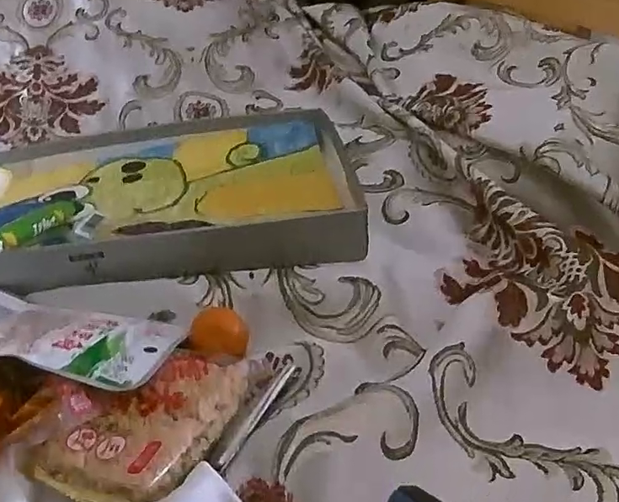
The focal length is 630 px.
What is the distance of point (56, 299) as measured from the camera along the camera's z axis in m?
0.388

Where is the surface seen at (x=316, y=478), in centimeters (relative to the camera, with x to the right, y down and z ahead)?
(0.5, 9.8, 26.0)

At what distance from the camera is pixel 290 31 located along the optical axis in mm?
842

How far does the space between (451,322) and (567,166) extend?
165 millimetres

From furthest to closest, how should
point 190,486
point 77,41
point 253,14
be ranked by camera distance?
point 253,14
point 77,41
point 190,486

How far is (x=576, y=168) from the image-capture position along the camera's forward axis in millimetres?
409

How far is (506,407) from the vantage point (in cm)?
30.2

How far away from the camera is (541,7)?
2.054 ft

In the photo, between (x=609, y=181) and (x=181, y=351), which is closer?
(x=181, y=351)

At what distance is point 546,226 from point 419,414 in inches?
6.99

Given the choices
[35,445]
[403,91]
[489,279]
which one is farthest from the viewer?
[403,91]

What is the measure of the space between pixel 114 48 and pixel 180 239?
1.574ft

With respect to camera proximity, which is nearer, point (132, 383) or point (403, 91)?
point (132, 383)

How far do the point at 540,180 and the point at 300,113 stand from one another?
0.837 ft

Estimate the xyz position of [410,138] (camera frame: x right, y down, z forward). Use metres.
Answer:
(0.099, -0.109, 0.590)

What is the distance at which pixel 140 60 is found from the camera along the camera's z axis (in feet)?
2.475

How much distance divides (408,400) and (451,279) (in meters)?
0.141

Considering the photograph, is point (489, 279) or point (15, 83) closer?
point (489, 279)

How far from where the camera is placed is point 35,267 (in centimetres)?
38.9

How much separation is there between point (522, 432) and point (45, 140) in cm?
59.4

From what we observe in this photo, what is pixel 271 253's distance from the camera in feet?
1.316

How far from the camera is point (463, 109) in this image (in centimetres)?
54.2

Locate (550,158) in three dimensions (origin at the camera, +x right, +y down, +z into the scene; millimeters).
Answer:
(177, -71, 430)
